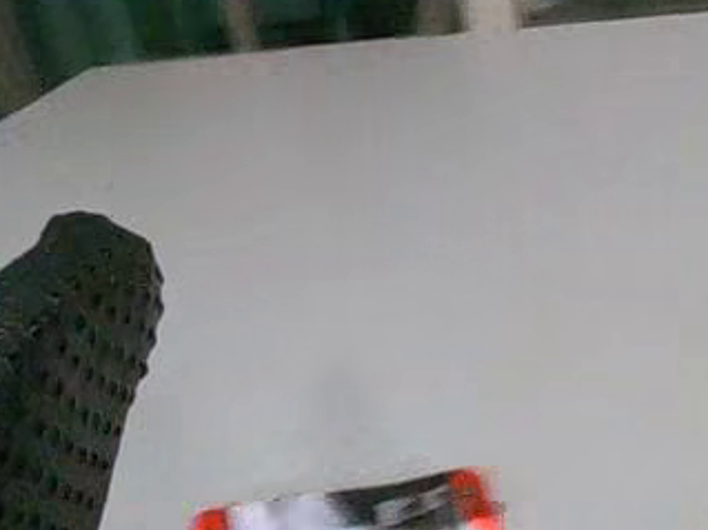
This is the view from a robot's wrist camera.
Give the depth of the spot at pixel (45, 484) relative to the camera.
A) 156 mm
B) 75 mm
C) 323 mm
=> B)
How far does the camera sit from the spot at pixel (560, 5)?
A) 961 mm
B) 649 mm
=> A)
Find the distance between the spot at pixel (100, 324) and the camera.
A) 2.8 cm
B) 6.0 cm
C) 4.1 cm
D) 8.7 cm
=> D)
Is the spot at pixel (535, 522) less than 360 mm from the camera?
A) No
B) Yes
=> B)
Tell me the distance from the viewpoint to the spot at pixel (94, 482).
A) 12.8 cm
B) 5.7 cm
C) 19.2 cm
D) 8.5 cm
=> D)
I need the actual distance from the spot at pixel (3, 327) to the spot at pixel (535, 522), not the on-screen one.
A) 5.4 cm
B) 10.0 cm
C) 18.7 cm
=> C)
